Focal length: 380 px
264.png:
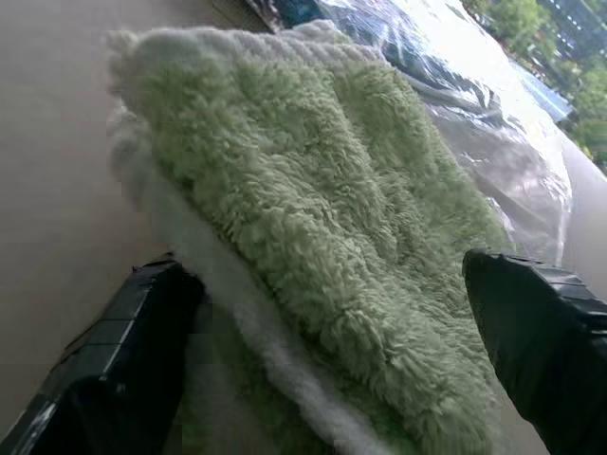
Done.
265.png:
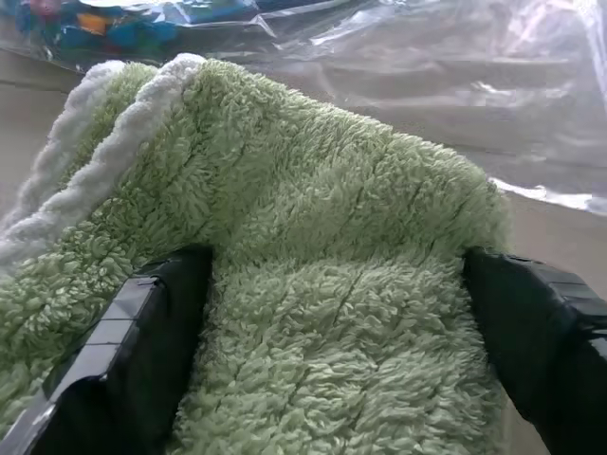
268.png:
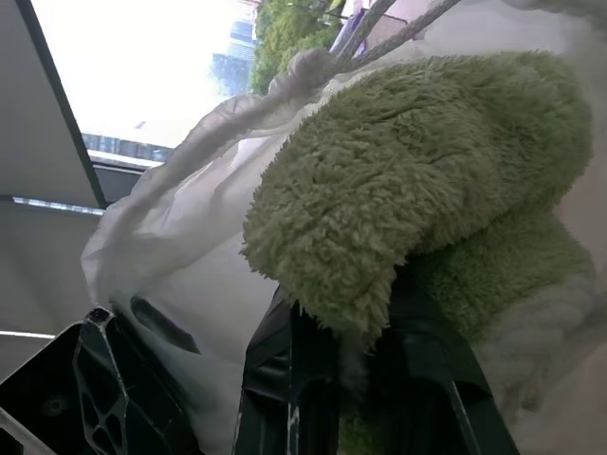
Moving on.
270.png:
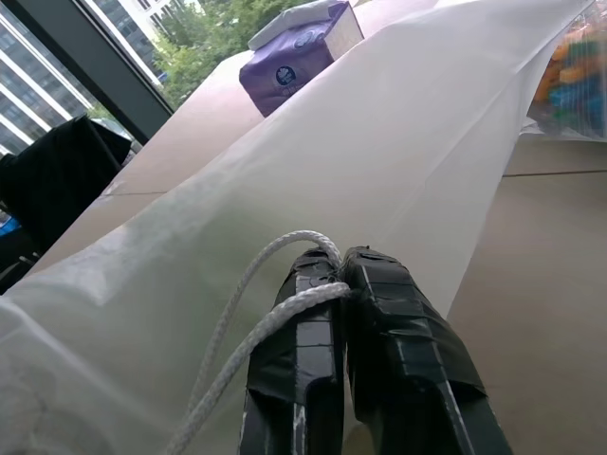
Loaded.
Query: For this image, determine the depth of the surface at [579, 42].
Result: Looks like 17.7 centimetres.
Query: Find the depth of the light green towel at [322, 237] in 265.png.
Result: Estimated at 9.0 centimetres.
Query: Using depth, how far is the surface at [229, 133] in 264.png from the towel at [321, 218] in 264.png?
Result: Roughly 2.6 centimetres.
